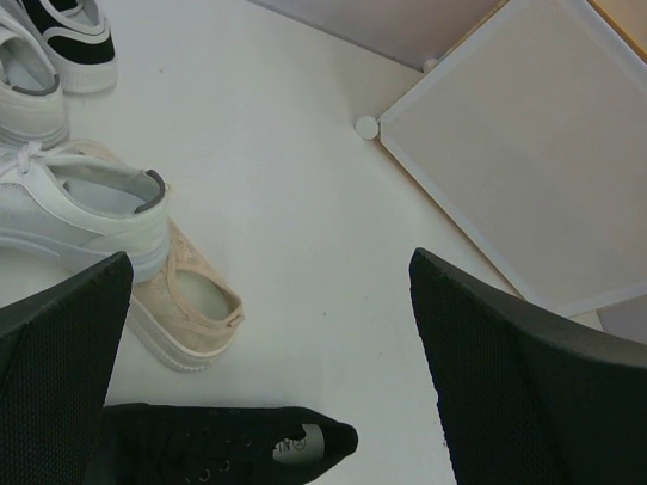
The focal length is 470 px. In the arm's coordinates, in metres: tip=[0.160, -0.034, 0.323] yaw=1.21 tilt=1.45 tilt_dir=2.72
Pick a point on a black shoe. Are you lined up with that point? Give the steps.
Black shoe: at (152, 443)
Where the gripper would land if it went straight down: (98, 401)
Gap right in the picture ≈ 0.037 m
Gap up in the picture ≈ -0.034 m
Picture right, in the arm's axes = (cos(yaw), sin(yaw)) = (cos(1.21), sin(1.21)) = (0.353, 0.936)
Picture up, in the arm's axes = (-sin(yaw), cos(yaw)) = (-0.936, 0.353)
Move = gap right · picture right + gap up · picture up = 0.037 · (0.353, 0.936) + (-0.034) · (-0.936, 0.353) = (0.045, 0.023) m
Goal = tip + move = (0.160, -0.034) + (0.045, 0.023) = (0.205, -0.011) m
Length of the move = √(0.045² + 0.023²) = 0.051 m
Lined up (within 0.02 m)? 0.051 ≥ 0.02, so no
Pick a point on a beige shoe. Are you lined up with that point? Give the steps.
Beige shoe: at (186, 314)
Where the gripper would land if it went straight down: (98, 401)
Gap right in the picture ≈ 0.048 m
Gap up in the picture ≈ 0.061 m
Picture right, in the arm's axes = (cos(yaw), sin(yaw)) = (cos(1.21), sin(1.21)) = (0.353, 0.936)
Picture up, in the arm's axes = (-sin(yaw), cos(yaw)) = (-0.936, 0.353)
Move = gap right · picture right + gap up · picture up = 0.048 · (0.353, 0.936) + 0.061 · (-0.936, 0.353) = (-0.040, 0.066) m
Goal = tip + move = (0.160, -0.034) + (-0.040, 0.066) = (0.120, 0.032) m
Length of the move = √((-0.040)² + 0.066²) = 0.077 m
Lined up (within 0.02 m)? 0.077 ≥ 0.02, so no
